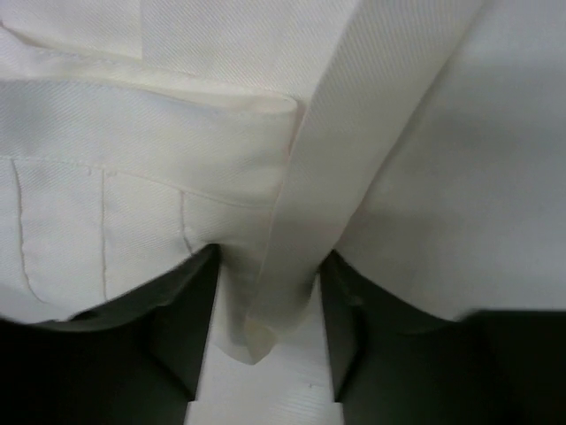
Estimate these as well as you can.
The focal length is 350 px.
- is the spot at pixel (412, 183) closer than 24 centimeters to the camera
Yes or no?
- yes
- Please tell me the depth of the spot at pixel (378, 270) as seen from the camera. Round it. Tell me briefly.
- Its depth is about 14 centimeters.
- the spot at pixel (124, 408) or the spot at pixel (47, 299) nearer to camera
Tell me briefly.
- Looks like the spot at pixel (124, 408).
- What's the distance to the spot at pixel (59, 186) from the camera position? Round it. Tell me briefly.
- Looks like 16 centimeters.
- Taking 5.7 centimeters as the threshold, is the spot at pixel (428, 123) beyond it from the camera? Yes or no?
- yes
